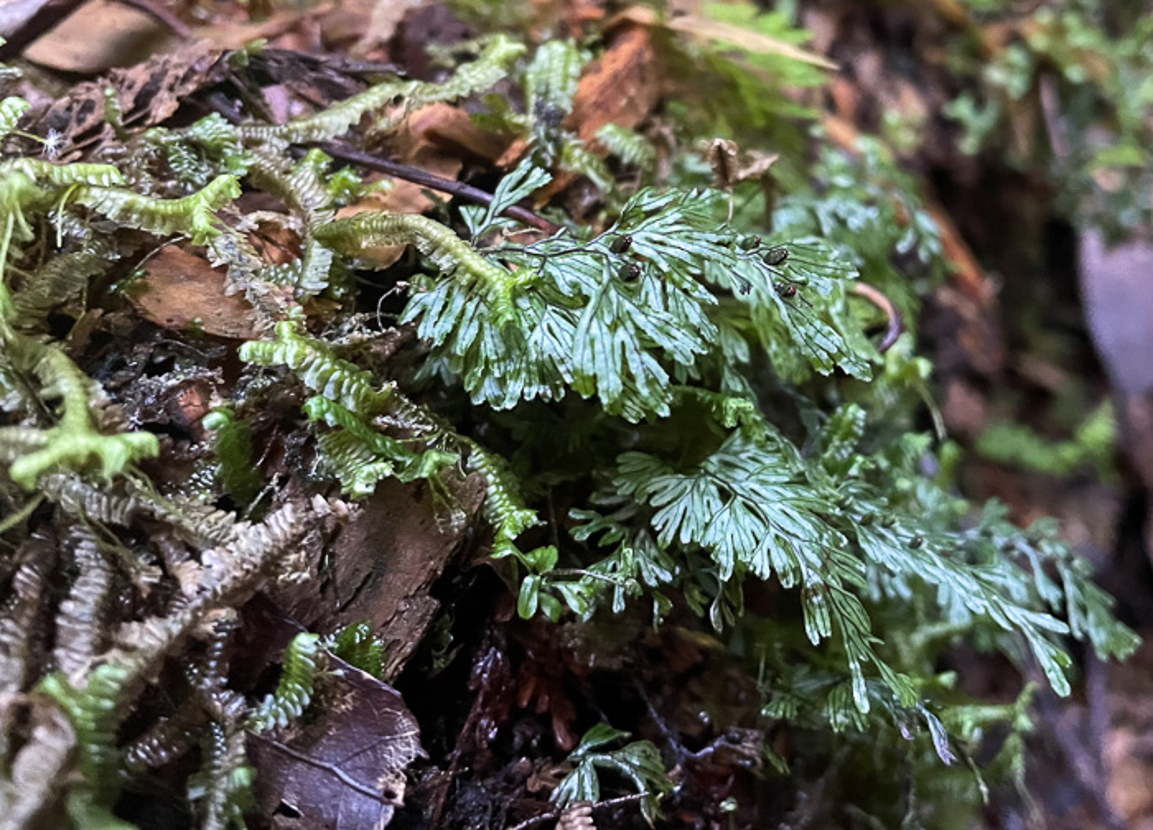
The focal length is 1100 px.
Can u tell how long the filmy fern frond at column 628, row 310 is About 44 mm.
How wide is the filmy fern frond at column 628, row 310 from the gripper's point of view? The filmy fern frond at column 628, row 310: about 20 mm.
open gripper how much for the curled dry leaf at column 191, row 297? The curled dry leaf at column 191, row 297: about 8 mm.
